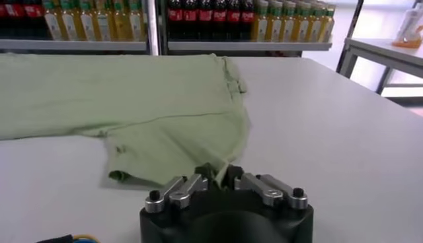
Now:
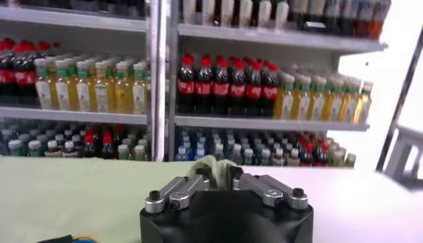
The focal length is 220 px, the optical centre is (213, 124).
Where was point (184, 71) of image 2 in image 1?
[173, 0]
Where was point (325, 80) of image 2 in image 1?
[294, 4]
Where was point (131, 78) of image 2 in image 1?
[127, 8]
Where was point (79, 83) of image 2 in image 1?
[82, 15]
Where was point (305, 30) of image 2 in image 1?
out of view
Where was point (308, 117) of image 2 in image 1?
[280, 39]
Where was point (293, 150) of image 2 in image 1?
hidden
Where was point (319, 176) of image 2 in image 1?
[266, 60]
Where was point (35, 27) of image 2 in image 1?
out of view
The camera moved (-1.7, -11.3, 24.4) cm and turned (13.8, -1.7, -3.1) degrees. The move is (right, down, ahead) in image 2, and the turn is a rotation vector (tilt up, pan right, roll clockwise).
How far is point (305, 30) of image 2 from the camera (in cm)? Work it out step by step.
Same point in image 1: out of view, so can't triangulate
Depth ≈ 90.1 cm
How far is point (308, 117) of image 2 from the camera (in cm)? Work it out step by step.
Same point in image 1: (280, 39)
Lens distortion: small
Corrected for the turn = (280, 39) rotated by (-13.8, 1.7, 3.1) degrees = (286, 99)
Shift in x = 286 − 308 = -22 px
Pixels from centre = 286 − 213 = 73 px
Depth = (focal length × move right − pixels from centre × move ahead) ÷ shift = (220 × (-1.7) − 73 × 24.4) ÷ (-22) = (-374 − 1781.2) ÷ (-22) = -2155.2 ÷ (-22) = 98.0 cm
